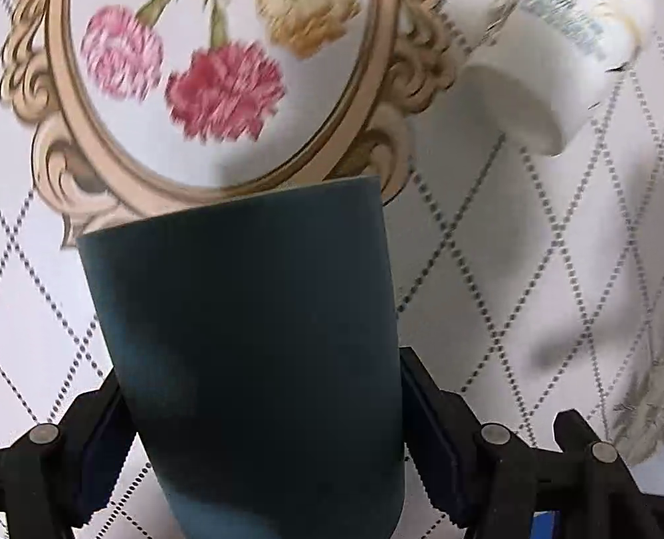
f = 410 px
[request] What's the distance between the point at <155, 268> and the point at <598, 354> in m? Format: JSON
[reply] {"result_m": 0.241}
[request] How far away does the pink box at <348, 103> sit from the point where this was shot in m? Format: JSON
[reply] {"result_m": null}
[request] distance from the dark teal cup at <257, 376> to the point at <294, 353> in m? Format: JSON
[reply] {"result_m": 0.008}
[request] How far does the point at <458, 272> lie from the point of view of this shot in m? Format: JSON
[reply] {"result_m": 0.176}
